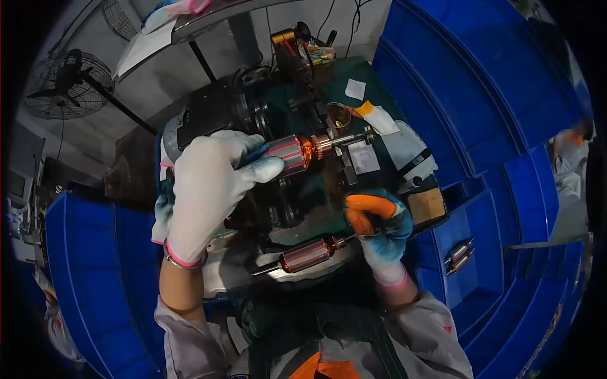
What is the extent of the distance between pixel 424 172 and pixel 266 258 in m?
0.414

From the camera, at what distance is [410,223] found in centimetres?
19.1

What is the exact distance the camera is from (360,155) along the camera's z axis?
39.4cm

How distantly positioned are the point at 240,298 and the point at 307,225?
0.237 meters

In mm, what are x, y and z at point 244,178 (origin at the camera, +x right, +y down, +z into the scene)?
(-58, -7, 179)

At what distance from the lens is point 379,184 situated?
15.34 inches

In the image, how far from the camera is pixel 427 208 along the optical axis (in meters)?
0.379

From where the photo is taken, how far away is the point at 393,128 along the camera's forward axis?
421 millimetres

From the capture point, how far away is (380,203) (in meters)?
0.186

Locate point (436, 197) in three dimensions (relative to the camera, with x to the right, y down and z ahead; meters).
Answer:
(0.307, 0.025, 0.383)

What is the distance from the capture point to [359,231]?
19.3 centimetres

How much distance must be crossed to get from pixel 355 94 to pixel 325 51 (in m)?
0.145

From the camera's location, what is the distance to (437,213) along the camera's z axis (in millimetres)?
376

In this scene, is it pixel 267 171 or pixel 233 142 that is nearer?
pixel 233 142

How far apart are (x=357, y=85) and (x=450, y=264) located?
726mm

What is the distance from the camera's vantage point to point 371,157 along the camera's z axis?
0.390m

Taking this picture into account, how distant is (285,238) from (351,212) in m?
0.232

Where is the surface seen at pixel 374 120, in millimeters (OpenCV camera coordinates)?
(162, -156, 425)

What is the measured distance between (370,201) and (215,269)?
367 millimetres
